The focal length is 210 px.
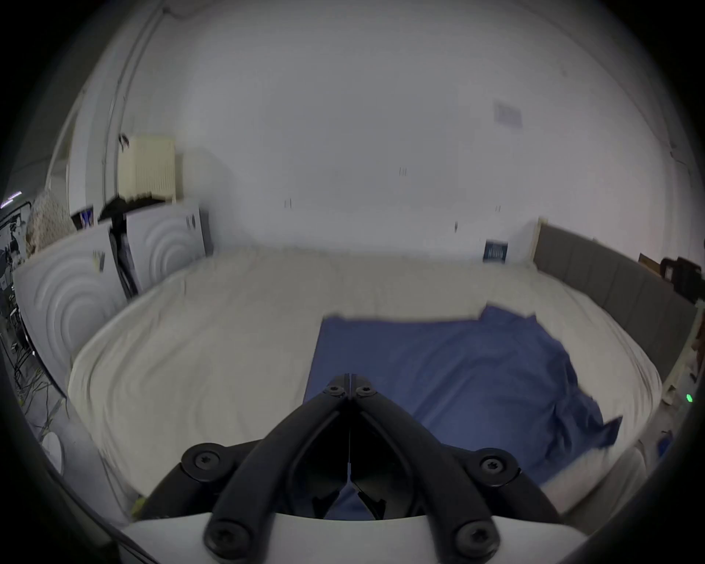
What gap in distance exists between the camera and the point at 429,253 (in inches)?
45.97

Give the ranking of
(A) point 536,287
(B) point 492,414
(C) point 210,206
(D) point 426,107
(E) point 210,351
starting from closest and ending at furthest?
1. (B) point 492,414
2. (E) point 210,351
3. (A) point 536,287
4. (D) point 426,107
5. (C) point 210,206

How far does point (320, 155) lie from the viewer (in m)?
0.99

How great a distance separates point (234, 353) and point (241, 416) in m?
0.16

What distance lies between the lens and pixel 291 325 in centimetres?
48.3

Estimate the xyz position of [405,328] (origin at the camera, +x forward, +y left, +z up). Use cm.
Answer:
(48.5, -12.6, -11.0)

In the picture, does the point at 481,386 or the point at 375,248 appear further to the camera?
the point at 375,248

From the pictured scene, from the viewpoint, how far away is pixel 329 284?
0.70m

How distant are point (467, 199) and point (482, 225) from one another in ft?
0.60

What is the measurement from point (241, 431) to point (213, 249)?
4.612 feet

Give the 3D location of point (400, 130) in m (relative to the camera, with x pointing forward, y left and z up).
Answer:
(0.902, -0.252, 0.811)

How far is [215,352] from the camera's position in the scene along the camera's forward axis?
1.219 ft

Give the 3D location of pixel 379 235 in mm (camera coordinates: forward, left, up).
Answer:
(1152, -152, 266)

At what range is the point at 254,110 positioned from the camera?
880 mm

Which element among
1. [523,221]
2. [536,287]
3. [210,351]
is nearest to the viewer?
[210,351]

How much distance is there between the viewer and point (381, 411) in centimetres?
7.2

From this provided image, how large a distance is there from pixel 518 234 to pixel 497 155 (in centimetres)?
51.4

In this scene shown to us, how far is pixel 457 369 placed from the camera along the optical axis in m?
0.37

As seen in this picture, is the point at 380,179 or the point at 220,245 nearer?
the point at 380,179

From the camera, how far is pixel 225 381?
31.3 cm

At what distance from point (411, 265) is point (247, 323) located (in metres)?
0.72

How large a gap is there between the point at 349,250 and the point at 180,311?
915 mm

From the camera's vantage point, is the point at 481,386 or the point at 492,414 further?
the point at 481,386
